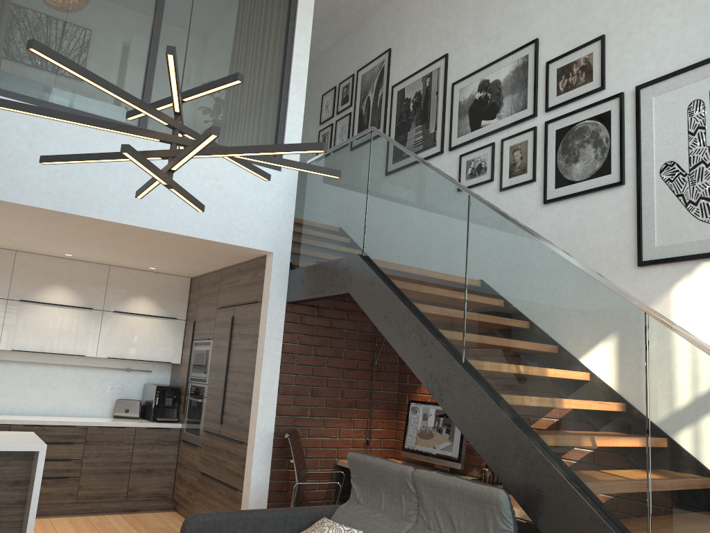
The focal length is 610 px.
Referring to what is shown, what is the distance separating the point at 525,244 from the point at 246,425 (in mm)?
2942

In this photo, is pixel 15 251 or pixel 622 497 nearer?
pixel 622 497

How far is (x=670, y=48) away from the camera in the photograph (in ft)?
12.6

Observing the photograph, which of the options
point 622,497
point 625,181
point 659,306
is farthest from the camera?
point 625,181

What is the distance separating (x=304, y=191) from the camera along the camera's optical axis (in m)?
5.24

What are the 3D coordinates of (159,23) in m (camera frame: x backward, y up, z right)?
(-4.80, 1.90, -1.52)

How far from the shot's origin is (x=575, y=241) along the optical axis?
13.8 ft

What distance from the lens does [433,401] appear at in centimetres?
518

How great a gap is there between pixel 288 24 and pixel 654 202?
346 centimetres

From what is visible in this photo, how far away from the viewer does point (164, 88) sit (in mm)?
4783

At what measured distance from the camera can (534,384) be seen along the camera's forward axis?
287cm

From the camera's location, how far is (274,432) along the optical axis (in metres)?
4.92

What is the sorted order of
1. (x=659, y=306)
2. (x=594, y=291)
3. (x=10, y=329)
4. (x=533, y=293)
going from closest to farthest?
(x=594, y=291), (x=533, y=293), (x=659, y=306), (x=10, y=329)

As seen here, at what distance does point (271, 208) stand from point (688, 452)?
144 inches

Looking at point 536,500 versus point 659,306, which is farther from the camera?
point 659,306

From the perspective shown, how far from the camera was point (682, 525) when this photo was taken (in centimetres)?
221

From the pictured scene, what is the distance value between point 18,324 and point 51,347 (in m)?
0.37

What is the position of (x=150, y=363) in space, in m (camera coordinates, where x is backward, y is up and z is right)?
(-6.77, -1.06, -2.26)

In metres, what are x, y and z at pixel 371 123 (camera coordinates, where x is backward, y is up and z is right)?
(-6.71, 1.56, 0.19)

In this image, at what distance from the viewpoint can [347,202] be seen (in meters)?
4.60

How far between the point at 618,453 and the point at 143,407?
5.32 m

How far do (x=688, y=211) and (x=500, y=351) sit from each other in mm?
1494

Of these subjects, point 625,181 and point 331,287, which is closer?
point 625,181
